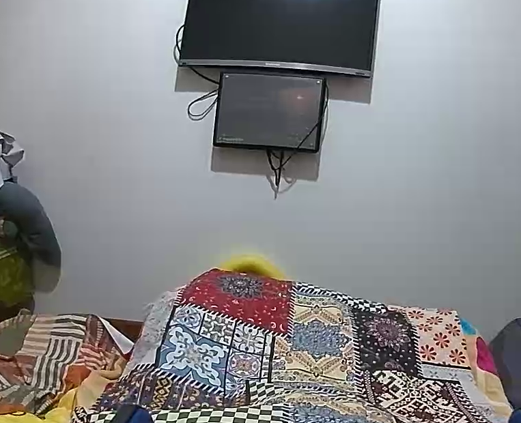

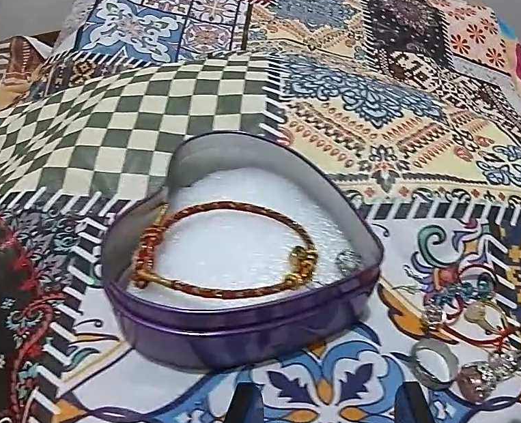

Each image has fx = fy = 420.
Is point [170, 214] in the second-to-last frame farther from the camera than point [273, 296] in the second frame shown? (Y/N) Y
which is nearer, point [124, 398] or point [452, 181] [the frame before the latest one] point [124, 398]
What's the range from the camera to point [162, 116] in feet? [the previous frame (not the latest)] roughly 5.4 feet
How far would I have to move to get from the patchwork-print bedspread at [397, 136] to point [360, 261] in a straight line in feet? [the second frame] roughly 0.3 feet
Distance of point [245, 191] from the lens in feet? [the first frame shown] roughly 5.4 feet
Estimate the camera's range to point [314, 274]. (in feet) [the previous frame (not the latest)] roughly 5.5 feet
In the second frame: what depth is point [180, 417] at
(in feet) roughly 0.4 feet
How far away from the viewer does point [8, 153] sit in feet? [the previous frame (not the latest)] roughly 5.0 feet
